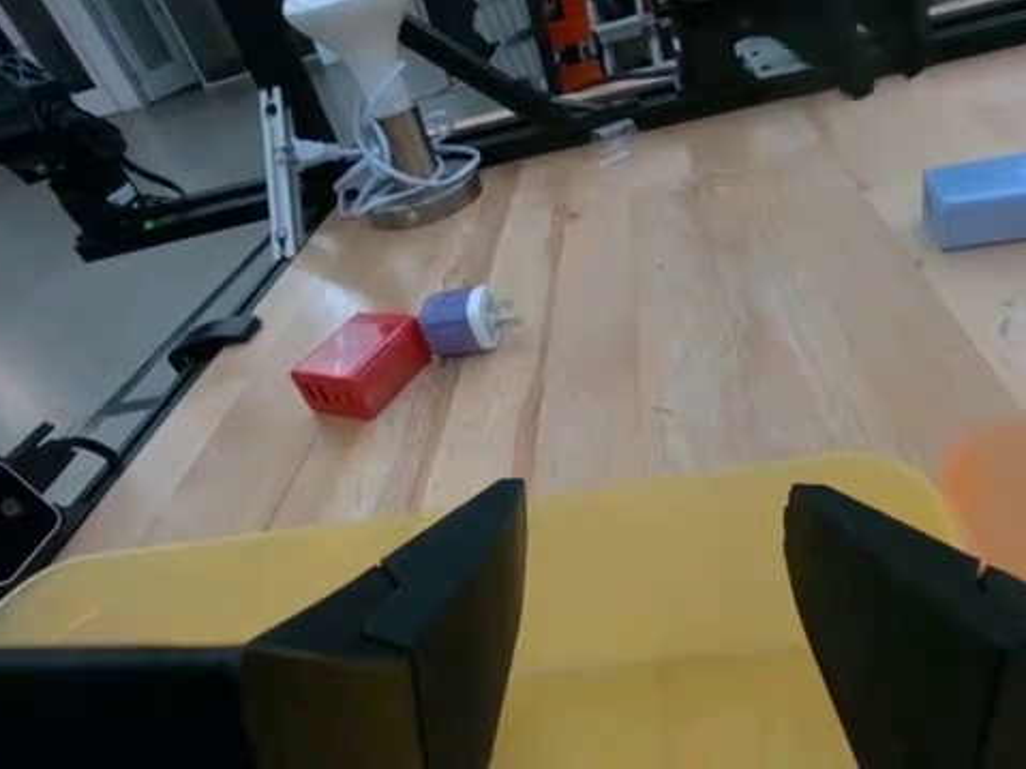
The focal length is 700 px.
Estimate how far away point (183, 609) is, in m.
0.21
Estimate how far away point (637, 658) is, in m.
0.21
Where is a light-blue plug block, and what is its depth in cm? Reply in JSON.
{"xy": [999, 200], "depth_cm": 32.4}
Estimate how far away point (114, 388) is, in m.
2.32
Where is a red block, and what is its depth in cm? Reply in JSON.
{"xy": [371, 358], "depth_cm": 34.0}
